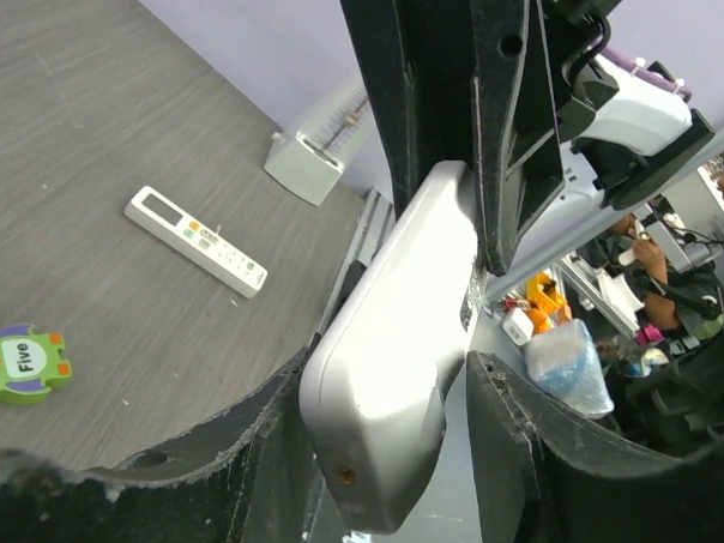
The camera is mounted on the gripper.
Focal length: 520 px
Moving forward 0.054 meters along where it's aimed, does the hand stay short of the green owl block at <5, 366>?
Yep
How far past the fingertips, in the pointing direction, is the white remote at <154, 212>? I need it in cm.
About 29.9 centimeters.
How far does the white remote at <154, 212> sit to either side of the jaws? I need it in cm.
My estimate is 24.6 centimeters left.
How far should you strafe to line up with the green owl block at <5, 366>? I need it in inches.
10.6 inches left, more or less.
